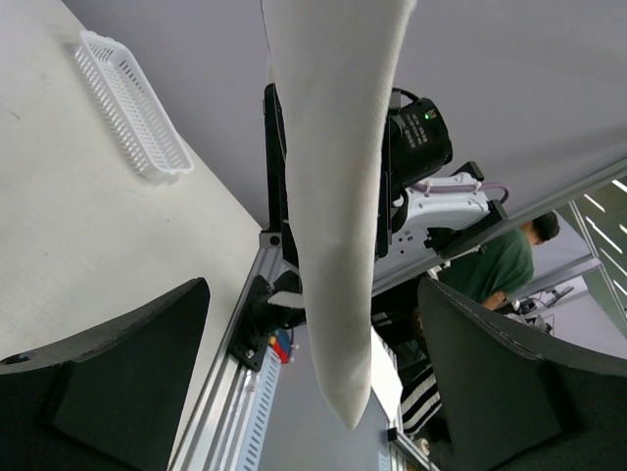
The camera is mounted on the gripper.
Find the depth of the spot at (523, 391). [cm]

7.2

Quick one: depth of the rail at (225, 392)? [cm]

56.8

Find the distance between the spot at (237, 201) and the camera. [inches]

36.4

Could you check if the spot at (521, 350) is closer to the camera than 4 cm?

no

